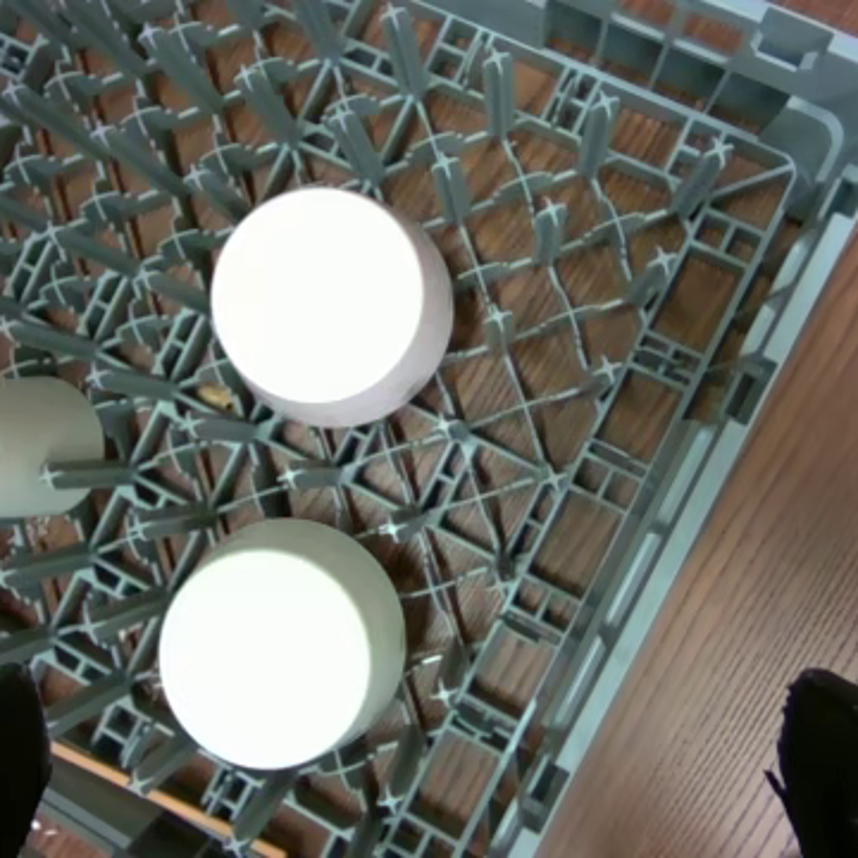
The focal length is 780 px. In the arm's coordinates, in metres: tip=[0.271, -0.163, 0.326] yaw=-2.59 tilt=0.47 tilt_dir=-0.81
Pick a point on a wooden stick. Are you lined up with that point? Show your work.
Wooden stick: pixel (101, 771)
Where the gripper would land: (473, 507)
Error right in the image ≈ -0.200 m
Error up in the image ≈ -0.145 m
Image right, in the arm's axes = (cos(yaw), sin(yaw)) = (cos(-2.59), sin(-2.59)) = (-0.852, -0.524)
Image up, in the arm's axes = (-sin(yaw), cos(yaw)) = (0.524, -0.852)
Move = error right · image right + error up · image up = -0.200 · (-0.852, -0.524) + (-0.145) · (0.524, -0.852) = (0.094, 0.228) m
Goal = tip + move = (0.271, -0.163) + (0.094, 0.228) = (0.365, 0.065) m
Distance to move = √(0.094² + 0.228²) = 0.247 m
Lined up (within 0.02 m)? 0.247 ≥ 0.02, so no
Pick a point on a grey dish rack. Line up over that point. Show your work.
Grey dish rack: pixel (632, 151)
Where the gripper would land: (473, 507)
Error right in the image ≈ 0.084 m
Error up in the image ≈ 0.195 m
Image right, in the arm's axes = (cos(yaw), sin(yaw)) = (cos(-2.59), sin(-2.59)) = (-0.852, -0.524)
Image up, in the arm's axes = (-sin(yaw), cos(yaw)) = (0.524, -0.852)
Move = error right · image right + error up · image up = 0.084 · (-0.852, -0.524) + 0.195 · (0.524, -0.852) = (0.031, -0.210) m
Goal = tip + move = (0.271, -0.163) + (0.031, -0.210) = (0.302, -0.373) m
Distance to move = √(0.031² + (-0.210)²) = 0.212 m
Lined up before moving (within 0.02 m)? 0.212 ≥ 0.02, so no
